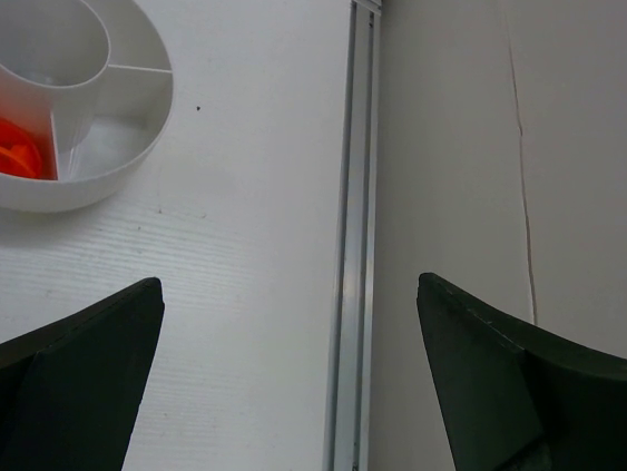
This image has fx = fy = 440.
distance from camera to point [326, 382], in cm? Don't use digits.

forty-one centimetres

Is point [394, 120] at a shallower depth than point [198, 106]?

no

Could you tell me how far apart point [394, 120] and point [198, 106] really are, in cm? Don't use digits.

twenty-five centimetres

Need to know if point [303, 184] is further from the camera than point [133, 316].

yes

